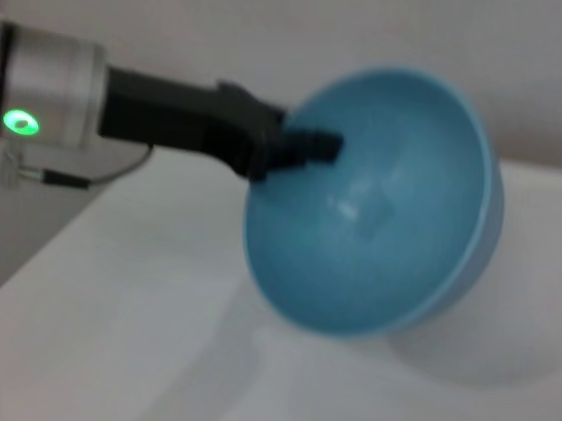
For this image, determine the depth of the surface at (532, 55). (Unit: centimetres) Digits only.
45.5
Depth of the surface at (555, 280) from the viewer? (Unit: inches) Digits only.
16.3
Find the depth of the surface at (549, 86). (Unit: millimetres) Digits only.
465
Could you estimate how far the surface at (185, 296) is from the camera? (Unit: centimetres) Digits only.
54.2
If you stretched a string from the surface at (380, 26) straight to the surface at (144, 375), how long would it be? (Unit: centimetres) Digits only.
33.3
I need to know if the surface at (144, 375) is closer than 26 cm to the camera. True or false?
false
